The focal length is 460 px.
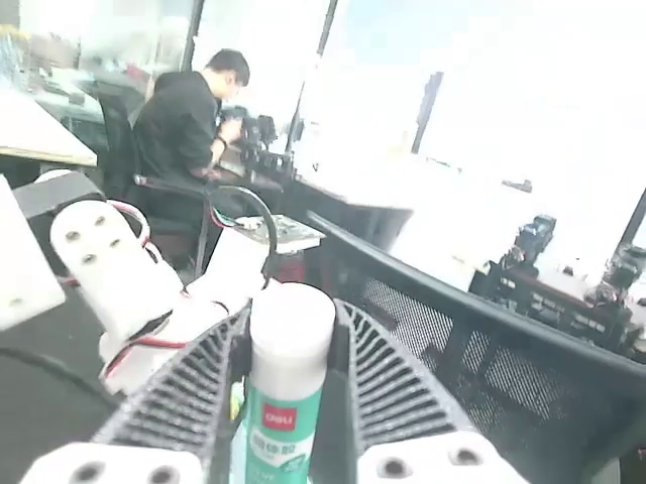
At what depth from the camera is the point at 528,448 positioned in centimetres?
54.3

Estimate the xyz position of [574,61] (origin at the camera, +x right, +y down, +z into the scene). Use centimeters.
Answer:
(120.9, -83.6, 215.2)

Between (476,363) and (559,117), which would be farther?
(559,117)

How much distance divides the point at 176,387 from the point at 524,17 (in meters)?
2.713

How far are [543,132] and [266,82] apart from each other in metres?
1.809

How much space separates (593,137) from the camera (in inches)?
82.64

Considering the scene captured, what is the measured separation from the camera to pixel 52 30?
8.349ft

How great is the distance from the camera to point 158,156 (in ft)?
5.306

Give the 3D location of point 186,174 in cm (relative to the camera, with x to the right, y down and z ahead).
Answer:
(-47.0, -23.0, 164.3)

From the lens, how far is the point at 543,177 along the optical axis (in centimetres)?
223.0

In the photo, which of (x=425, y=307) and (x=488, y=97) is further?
(x=488, y=97)

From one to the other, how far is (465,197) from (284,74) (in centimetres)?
153.8

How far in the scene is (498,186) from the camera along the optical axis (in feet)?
7.805

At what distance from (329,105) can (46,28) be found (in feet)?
5.555

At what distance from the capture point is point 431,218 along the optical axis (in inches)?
102.37

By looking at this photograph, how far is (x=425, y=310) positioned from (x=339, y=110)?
2.609 metres

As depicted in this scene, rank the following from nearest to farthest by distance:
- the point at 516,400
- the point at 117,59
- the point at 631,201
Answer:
the point at 516,400
the point at 631,201
the point at 117,59

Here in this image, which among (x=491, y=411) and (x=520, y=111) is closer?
(x=491, y=411)

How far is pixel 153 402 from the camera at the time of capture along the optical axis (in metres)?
0.086

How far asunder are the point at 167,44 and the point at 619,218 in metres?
2.664

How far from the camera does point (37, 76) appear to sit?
255.1 centimetres

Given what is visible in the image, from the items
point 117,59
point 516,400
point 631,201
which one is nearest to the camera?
point 516,400

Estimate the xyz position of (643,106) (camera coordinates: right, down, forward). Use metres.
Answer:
(1.414, -0.575, 1.977)
